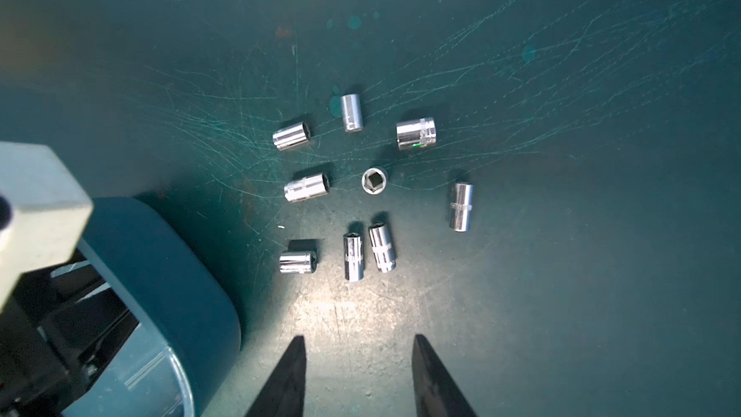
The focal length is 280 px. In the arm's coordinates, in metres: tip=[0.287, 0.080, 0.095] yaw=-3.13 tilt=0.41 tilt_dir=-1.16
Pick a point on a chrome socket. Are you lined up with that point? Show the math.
Chrome socket: pixel (308, 187)
Going straight down, the gripper lands at: (382, 273)
Offset right in the image ≈ -0.043 m
Offset up in the image ≈ 0.053 m
Image right, in the arm's axes = (cos(yaw), sin(yaw)) = (cos(-3.13), sin(-3.13)) = (-1.000, -0.012)
Image up, in the arm's axes = (-sin(yaw), cos(yaw)) = (0.012, -1.000)
Move = offset right * image right + offset up * image up = -0.043 * (-1.000, -0.012) + 0.053 * (0.012, -1.000) = (0.044, -0.052) m
Target = tip + move = (0.287, 0.080) + (0.044, -0.052) = (0.331, 0.028) m
Length of the move = sqrt(0.044^2 + (-0.052)^2) = 0.068 m
Lined up (within 0.02 m)? 0.068 >= 0.02, so no
